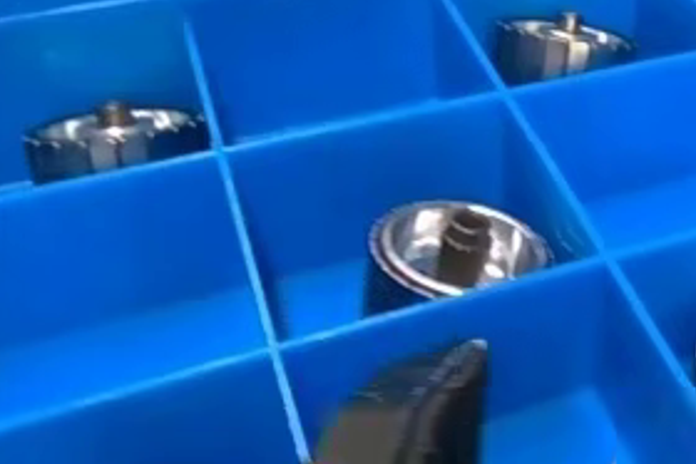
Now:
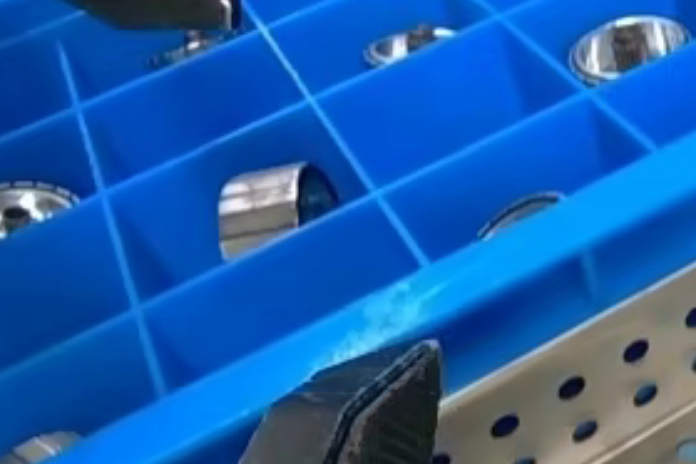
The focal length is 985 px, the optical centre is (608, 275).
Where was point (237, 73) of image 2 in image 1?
[163, 214]
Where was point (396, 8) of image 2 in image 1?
[437, 165]
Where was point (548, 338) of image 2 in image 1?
out of view
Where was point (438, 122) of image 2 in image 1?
hidden
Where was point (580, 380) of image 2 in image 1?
out of view
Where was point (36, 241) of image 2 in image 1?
out of view
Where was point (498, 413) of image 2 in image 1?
out of view
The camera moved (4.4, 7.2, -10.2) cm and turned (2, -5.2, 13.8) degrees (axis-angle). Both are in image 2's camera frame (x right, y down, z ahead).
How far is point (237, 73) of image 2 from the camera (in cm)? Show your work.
Match in image 1: (163, 214)
Lens distortion: small
Without the rotation = (163, 214) rotated by (-2, 5.2, -13.8) degrees = (268, 343)
Disparity in y = 343 - 73 = 270 px
Pixels from centre = 343 - 275 = 68 px
Depth = (focal length · move down - pixels from centre · move ahead) / disparity = (985 · 7.2 - 68 · (-10.2)) / 270 = (7092 - (-693.6)) / 270 = 7785.6 / 270 = 28.8 cm
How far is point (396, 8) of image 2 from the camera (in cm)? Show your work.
Match in image 1: (437, 165)
Lens distortion: small
Without the rotation = (437, 165) rotated by (-2, 5.2, -13.8) degrees = (511, 233)
Disparity in y = 233 - 8 = 225 px
Pixels from centre = 233 - 275 = -42 px
Depth = (focal length · move down - pixels from centre · move ahead) / disparity = (985 · 7.2 - (-42) · (-10.2)) / 225 = (7092 - 428.4) / 225 = 6663.6 / 225 = 29.6 cm
